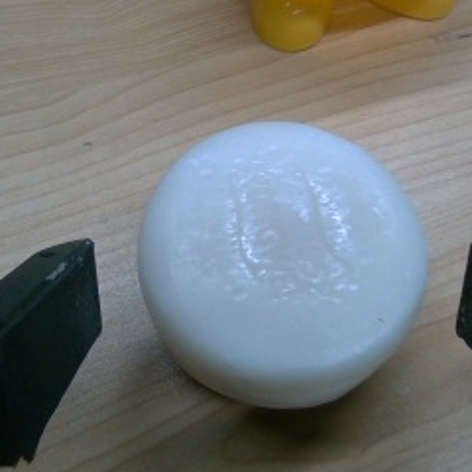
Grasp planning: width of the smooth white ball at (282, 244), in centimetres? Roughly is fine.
6
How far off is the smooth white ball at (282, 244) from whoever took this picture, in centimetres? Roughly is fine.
9
